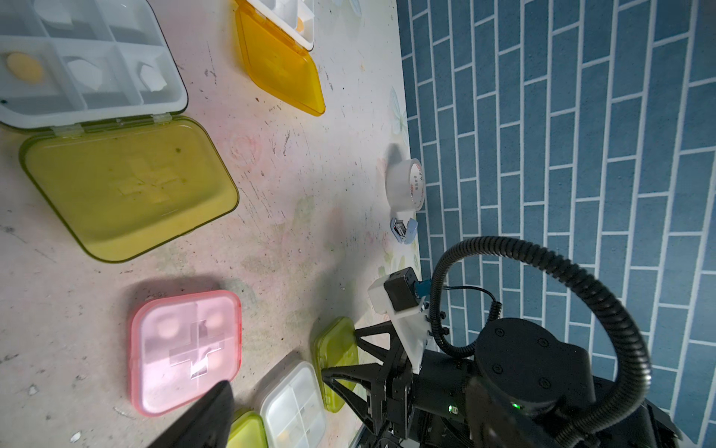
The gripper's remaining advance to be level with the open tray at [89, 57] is 10cm.
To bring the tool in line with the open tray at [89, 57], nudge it left.
